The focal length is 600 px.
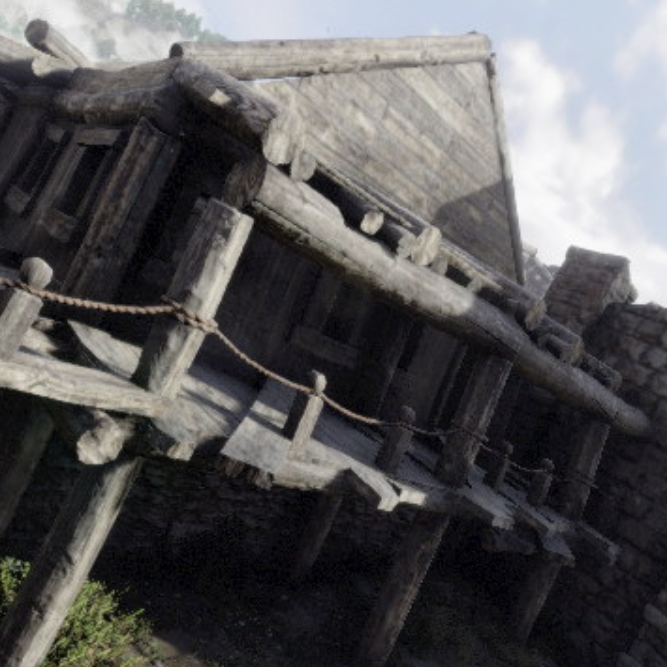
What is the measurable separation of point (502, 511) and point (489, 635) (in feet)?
13.9

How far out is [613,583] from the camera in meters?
12.0

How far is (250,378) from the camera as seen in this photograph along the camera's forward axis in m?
8.06

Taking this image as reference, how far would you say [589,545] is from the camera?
10.9 m

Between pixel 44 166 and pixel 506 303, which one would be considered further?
pixel 44 166

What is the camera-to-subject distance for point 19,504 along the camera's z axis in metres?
6.50

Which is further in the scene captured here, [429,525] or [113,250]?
[429,525]

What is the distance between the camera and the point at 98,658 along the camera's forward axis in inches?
222

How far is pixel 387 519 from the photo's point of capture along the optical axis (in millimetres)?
11304

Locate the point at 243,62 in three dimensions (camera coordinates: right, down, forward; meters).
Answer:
(-1.09, -3.24, 7.06)

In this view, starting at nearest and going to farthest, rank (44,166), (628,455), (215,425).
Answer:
(215,425) < (44,166) < (628,455)

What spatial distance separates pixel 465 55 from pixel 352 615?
865cm

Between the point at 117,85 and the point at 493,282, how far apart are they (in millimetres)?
5509

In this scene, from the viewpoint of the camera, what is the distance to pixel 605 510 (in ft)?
38.8

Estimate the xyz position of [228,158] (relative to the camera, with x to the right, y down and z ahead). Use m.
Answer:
(-1.27, -2.09, 7.06)

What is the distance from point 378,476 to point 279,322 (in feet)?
8.76

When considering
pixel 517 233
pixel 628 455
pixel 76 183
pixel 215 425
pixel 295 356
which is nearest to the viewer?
pixel 215 425

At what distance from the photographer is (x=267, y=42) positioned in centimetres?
729

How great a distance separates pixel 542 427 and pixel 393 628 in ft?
24.4

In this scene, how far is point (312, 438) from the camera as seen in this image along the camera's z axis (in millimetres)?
6673

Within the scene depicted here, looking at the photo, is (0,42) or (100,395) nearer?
(100,395)

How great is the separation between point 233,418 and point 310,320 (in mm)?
2898

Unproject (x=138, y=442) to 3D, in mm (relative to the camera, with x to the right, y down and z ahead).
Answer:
(-1531, 844, 4608)
